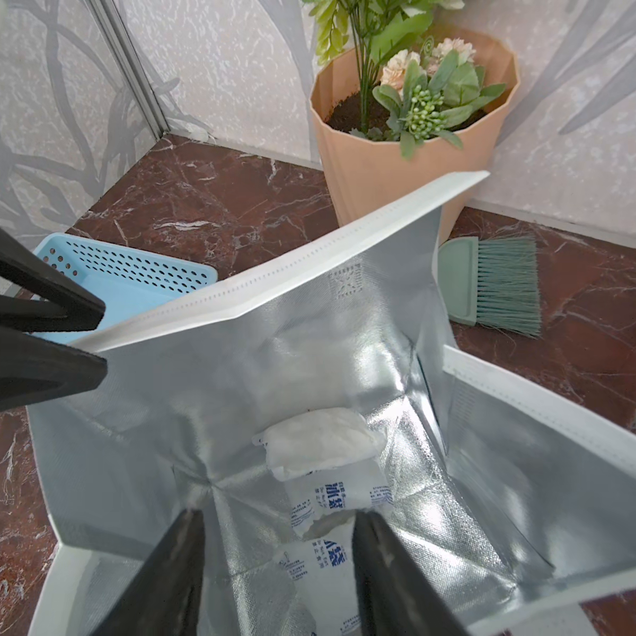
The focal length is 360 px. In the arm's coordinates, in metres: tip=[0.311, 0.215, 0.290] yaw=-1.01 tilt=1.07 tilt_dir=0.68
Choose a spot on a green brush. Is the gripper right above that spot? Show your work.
Green brush: at (488, 283)
Going straight down, the gripper lands at: (342, 562)
Error right in the picture: about 0.194 m
Error up in the picture: about 0.262 m
Picture right, in the arm's axes = (cos(yaw), sin(yaw)) = (cos(-1.01), sin(-1.01)) = (0.532, -0.847)
Picture up, in the arm's axes = (-sin(yaw), cos(yaw)) = (0.847, 0.532)
Move = error right * picture right + error up * picture up = 0.194 * (0.532, -0.847) + 0.262 * (0.847, 0.532) = (0.325, -0.025) m
New position = tip + move = (0.311, 0.215) + (0.325, -0.025) = (0.636, 0.190) m
Length of the move = sqrt(0.325^2 + (-0.025)^2) = 0.326 m
Lined up (within 0.02 m)? 0.326 >= 0.02, so no
